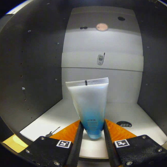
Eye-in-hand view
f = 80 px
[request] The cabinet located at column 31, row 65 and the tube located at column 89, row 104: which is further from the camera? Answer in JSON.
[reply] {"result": "cabinet"}
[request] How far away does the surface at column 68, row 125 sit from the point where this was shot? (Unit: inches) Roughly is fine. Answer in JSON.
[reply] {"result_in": 5}
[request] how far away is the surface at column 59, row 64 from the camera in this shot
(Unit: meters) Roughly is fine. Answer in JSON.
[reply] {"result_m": 0.31}
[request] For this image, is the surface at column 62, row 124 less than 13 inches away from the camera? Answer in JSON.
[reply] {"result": true}
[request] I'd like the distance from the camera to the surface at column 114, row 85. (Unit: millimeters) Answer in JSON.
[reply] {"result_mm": 290}
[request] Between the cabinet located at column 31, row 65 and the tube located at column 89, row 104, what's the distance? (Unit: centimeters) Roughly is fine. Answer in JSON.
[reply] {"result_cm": 18}
